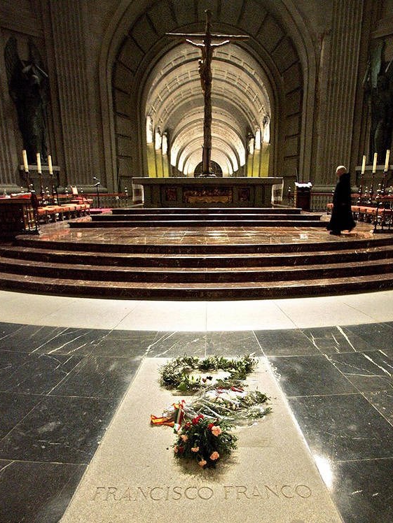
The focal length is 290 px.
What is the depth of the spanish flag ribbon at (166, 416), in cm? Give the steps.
Endpoints: (149, 423), (183, 411)
Real size ≈ 22.8 cm
Size in pixels = sqrt((183 - 149)^2 + (423 - 411)^2) = 36 px
Distance from the camera = focal length * real size / size in pixels = 290 * 22.8 / 36 = 183.7 cm
